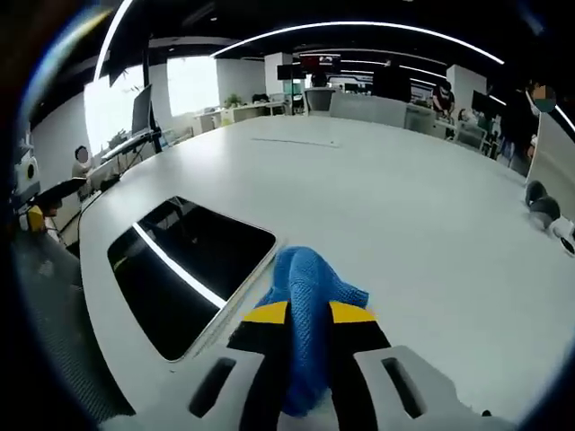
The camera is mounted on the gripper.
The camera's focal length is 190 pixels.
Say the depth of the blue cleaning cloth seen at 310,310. I'd say 0.095 metres.
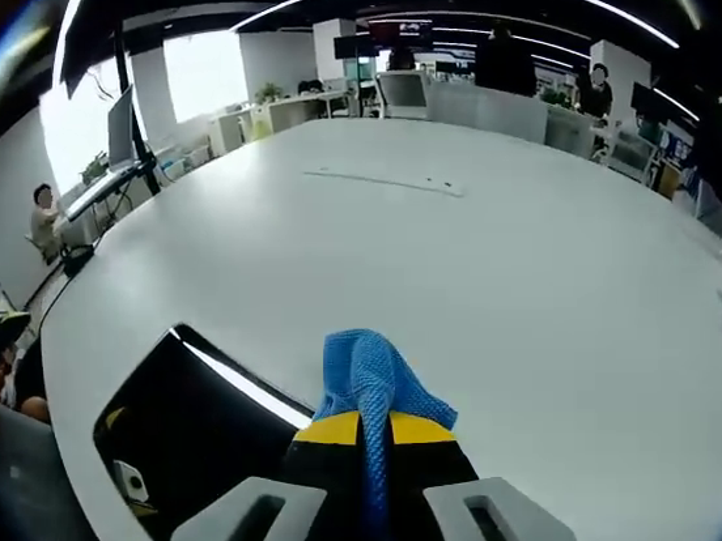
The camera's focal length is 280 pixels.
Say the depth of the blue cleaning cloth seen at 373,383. I'd say 0.108 metres.
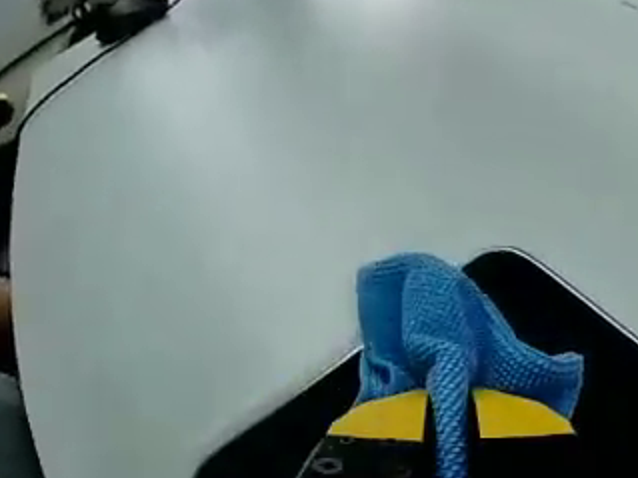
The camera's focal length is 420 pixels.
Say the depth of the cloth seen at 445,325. I'd say 0.117 metres.
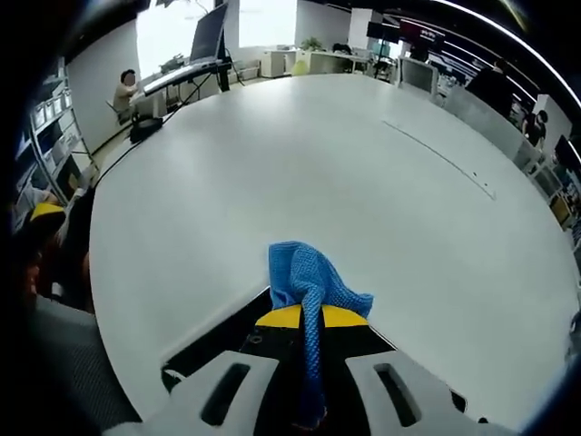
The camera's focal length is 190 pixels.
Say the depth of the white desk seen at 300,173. I'd say 0.223 metres.
